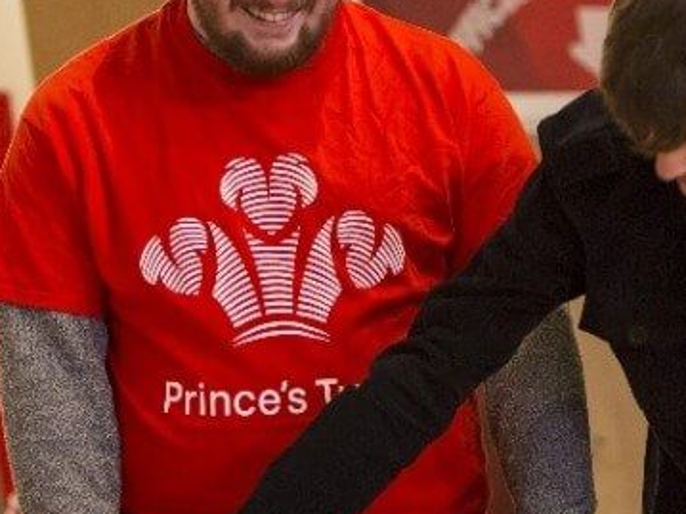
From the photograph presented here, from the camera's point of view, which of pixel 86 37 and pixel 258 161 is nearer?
pixel 258 161

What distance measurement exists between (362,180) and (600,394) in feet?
7.65

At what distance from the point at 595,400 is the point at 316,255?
2.32m

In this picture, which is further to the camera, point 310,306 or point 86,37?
point 86,37

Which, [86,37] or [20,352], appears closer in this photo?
[20,352]

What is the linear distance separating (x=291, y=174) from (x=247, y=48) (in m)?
0.14

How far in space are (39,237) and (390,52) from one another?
42cm

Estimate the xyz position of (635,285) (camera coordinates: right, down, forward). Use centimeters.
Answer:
(27, 3, 222)

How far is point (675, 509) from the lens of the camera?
237 centimetres

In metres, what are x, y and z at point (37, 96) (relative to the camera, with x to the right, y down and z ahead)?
(-0.31, -0.17, 2.47)

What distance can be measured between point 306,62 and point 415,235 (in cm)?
21

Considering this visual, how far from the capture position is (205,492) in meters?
2.42

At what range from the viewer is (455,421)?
253cm

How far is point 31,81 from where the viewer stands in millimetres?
5101

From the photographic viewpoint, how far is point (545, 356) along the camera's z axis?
2.54 meters

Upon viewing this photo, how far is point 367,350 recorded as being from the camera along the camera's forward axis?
7.97 ft

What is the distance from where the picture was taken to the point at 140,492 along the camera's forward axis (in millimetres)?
2465

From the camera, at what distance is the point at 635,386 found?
2.30 metres

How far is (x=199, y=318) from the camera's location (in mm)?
2392

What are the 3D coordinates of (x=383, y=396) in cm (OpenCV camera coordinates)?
(4, 13, 223)

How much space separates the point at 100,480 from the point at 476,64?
2.06 ft
